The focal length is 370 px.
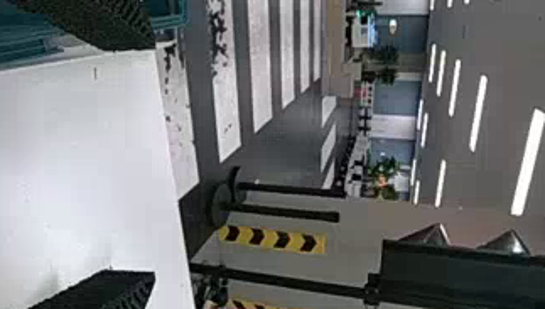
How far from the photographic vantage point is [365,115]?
14.223 metres

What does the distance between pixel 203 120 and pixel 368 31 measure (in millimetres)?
7386

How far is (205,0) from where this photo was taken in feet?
7.536

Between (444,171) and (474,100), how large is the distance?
2314mm

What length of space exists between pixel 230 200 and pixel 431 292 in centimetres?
159.7

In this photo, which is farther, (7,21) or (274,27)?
(274,27)

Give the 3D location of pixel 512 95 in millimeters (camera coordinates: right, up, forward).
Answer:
(2979, 737, 4364)

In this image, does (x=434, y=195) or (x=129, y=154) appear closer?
(x=129, y=154)

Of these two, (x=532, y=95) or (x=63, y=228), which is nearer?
(x=63, y=228)

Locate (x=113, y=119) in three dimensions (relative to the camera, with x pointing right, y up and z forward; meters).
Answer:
(-0.227, 0.051, 0.540)

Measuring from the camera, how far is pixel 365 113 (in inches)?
559.70

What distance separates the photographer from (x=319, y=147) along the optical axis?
6.934 metres

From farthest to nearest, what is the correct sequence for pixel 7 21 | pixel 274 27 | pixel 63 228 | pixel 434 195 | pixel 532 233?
pixel 434 195, pixel 274 27, pixel 532 233, pixel 63 228, pixel 7 21

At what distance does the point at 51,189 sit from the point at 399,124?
47.512 ft

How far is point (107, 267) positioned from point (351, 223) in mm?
2381

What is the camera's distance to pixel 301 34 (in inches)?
186.81

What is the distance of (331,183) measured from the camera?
9.016 meters

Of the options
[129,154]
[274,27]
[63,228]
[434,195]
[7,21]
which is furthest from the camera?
[434,195]

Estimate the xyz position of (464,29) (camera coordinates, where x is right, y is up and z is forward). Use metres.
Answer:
(3.999, 2.602, 7.379)

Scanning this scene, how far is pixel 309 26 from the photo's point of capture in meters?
5.225

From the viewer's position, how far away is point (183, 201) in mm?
2222

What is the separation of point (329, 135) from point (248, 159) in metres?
4.922

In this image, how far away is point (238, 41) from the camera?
2.856 metres
